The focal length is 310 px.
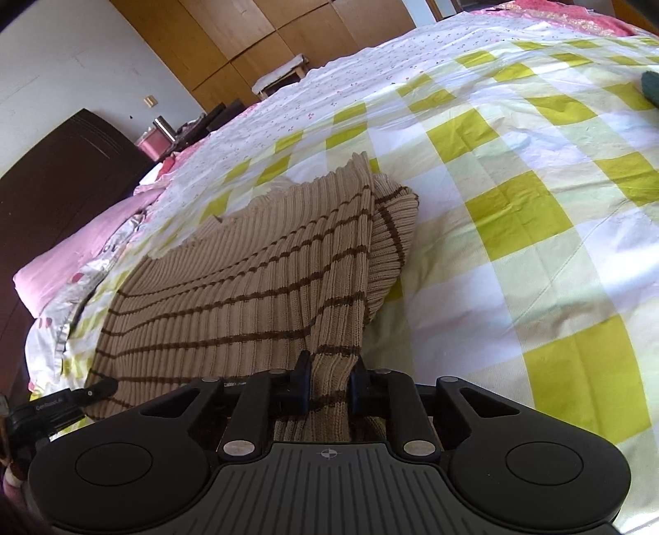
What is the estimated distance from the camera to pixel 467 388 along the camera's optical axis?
0.079m

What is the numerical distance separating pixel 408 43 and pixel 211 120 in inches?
48.40

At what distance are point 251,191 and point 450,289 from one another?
12.18 inches

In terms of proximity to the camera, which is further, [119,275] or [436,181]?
[119,275]

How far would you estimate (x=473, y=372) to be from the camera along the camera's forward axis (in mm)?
128

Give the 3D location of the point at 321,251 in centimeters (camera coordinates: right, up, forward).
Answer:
(-0.5, 2.0, 18.1)

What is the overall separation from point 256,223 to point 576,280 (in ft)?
0.738

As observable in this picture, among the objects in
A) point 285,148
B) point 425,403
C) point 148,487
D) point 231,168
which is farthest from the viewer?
point 231,168

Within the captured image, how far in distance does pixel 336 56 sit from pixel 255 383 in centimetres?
218.8

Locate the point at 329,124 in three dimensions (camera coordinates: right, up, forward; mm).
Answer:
(-2, 246, 426)

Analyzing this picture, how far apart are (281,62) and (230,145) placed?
1.484 meters

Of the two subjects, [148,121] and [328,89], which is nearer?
[328,89]

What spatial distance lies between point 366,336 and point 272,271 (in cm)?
7.3

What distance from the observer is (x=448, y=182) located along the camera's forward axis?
0.210m

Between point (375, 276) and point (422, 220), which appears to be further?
point (422, 220)

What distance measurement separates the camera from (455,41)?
1.424 feet

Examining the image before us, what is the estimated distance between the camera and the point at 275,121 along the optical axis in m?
0.646

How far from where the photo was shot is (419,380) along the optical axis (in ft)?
0.465

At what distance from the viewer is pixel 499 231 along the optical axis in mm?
160

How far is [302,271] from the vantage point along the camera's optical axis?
0.180 meters

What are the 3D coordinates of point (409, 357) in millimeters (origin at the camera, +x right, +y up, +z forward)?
(40, -37, 152)

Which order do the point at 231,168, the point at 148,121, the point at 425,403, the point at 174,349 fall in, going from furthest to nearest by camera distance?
the point at 148,121 → the point at 231,168 → the point at 174,349 → the point at 425,403

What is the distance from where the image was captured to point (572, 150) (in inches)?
6.24
